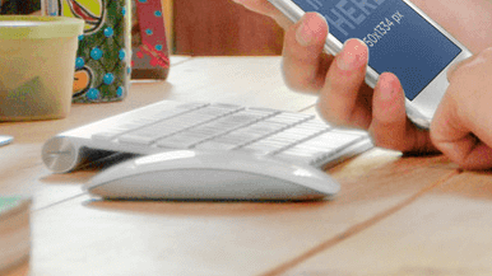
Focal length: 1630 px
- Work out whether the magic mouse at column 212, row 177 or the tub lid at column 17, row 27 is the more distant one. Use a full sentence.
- When the magic mouse at column 212, row 177 and the tub lid at column 17, row 27 are compared by camera distance, the farther is the tub lid.
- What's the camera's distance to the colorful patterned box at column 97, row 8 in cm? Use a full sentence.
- From where the picture was taken, the colorful patterned box at column 97, row 8 is about 97.7 centimetres away.
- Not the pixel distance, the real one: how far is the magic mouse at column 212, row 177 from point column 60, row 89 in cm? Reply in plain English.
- Straight-line distance, the magic mouse at column 212, row 177 to point column 60, row 89: 25.7 centimetres.
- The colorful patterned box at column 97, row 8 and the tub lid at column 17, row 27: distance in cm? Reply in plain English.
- Straight-line distance, the colorful patterned box at column 97, row 8 to the tub lid at column 17, row 27: 11.2 centimetres.
